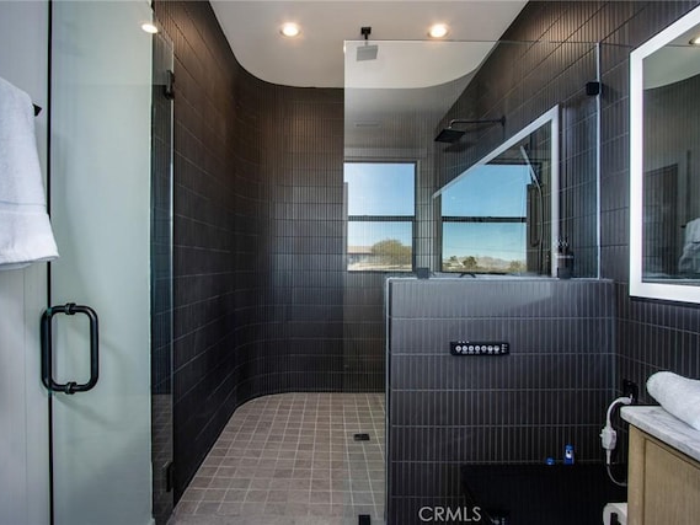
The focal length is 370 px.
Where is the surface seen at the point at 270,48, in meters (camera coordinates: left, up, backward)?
(0.64, 1.72, -2.99)

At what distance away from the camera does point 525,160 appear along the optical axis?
2093 mm

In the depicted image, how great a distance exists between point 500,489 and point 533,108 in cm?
196

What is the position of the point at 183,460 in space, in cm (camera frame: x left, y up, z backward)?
(90, -107, -200)

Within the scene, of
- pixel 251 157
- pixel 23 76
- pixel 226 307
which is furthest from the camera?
pixel 251 157

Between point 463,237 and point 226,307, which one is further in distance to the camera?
point 226,307

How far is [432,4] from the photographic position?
7.86ft

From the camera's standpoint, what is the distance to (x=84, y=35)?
1297 millimetres

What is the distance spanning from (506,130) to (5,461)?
2.63 meters

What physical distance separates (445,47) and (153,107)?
5.30 ft

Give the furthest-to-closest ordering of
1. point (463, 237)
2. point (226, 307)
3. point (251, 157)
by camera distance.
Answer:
1. point (251, 157)
2. point (226, 307)
3. point (463, 237)

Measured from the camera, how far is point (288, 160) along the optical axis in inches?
142

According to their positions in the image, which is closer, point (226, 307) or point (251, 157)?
point (226, 307)

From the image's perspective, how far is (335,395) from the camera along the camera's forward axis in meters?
3.49

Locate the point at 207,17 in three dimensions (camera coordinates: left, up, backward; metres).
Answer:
(0.94, 1.60, -2.43)

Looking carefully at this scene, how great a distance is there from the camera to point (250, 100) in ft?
11.3

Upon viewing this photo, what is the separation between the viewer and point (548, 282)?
5.74ft

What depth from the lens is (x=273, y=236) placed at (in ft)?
11.8

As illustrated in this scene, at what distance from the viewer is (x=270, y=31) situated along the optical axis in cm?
276

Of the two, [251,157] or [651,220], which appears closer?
[651,220]

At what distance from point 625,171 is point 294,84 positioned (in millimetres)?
2892

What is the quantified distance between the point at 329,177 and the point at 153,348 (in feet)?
7.86

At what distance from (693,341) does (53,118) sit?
230 cm
